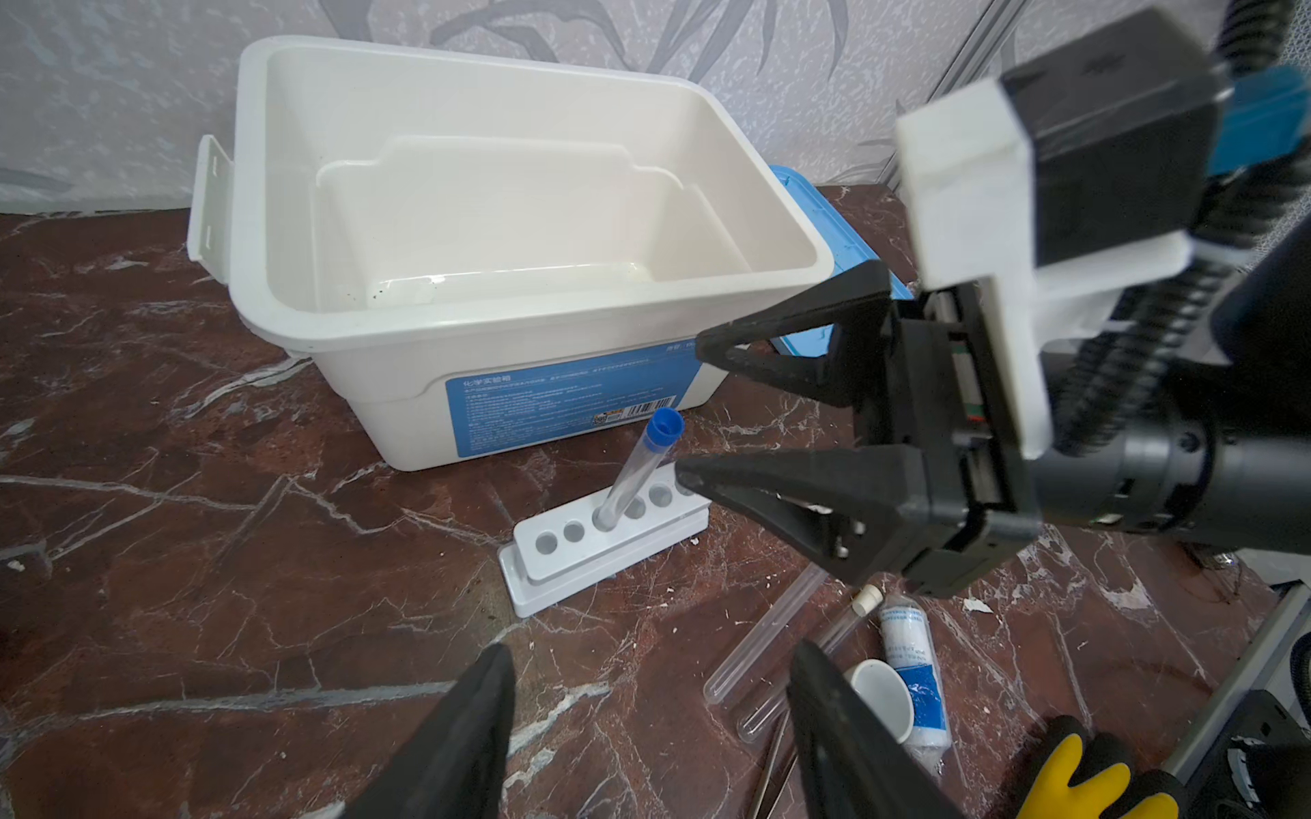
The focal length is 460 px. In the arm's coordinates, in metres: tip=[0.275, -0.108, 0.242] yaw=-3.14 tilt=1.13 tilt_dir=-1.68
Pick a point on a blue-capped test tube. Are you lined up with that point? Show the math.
Blue-capped test tube: pixel (662, 430)
Spot straight below the gripper: (554, 744)
Error right in the image: about 0.023 m
Error up in the image: about 0.105 m
Image right, in the arm's axes = (cos(yaw), sin(yaw)) = (cos(-3.14), sin(-3.14)) = (-1.000, -0.002)
Image up, in the arm's axes = (-sin(yaw), cos(yaw)) = (0.002, -1.000)
Move = error right * image right + error up * image up = 0.023 * (-1.000, -0.002) + 0.105 * (0.002, -1.000) = (-0.023, -0.105) m
Goal = tip + move = (0.275, -0.108) + (-0.023, -0.105) = (0.252, -0.213) m
Length of the move = sqrt((-0.023)^2 + (-0.105)^2) = 0.107 m
Lined up (within 0.02 m)? 0.107 >= 0.02, so no
